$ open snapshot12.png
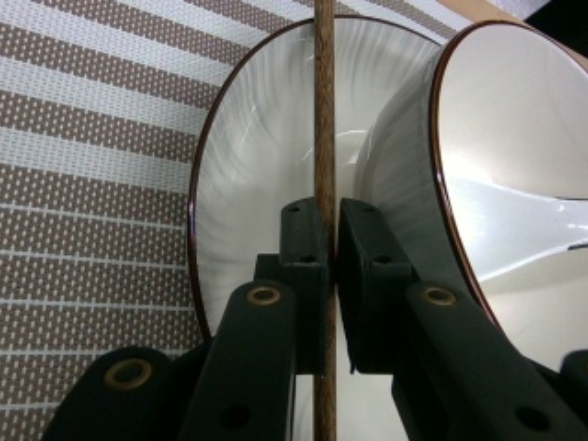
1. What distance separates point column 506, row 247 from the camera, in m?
0.137 metres
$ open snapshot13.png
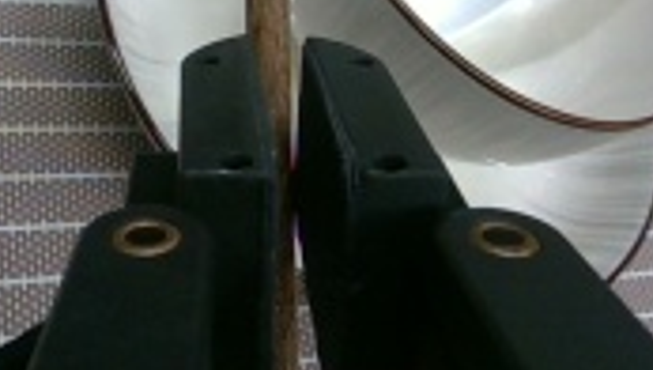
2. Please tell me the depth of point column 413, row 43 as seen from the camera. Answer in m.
0.172 metres
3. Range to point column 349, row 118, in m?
0.088 metres
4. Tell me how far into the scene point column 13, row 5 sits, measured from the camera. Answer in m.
0.206 metres
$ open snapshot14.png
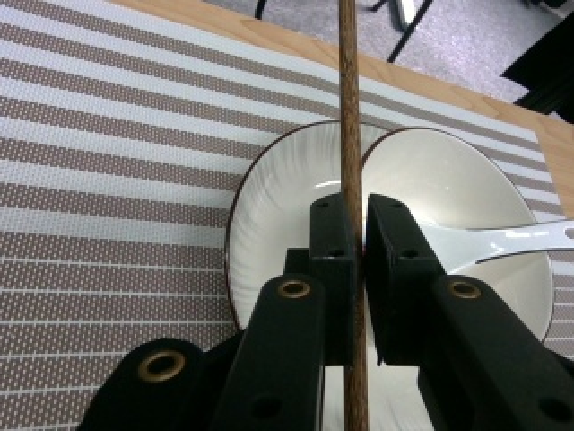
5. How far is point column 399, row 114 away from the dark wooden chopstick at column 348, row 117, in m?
0.209 metres
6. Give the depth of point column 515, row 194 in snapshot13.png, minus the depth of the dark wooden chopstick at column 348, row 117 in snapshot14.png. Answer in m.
0.146 metres
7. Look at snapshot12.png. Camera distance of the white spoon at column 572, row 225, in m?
0.135 metres
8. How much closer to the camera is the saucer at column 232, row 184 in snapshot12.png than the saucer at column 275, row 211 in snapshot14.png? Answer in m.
0.087 metres
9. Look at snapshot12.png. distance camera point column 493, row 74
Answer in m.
0.127 metres
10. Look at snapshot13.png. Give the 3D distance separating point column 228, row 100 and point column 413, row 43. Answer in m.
0.089 metres
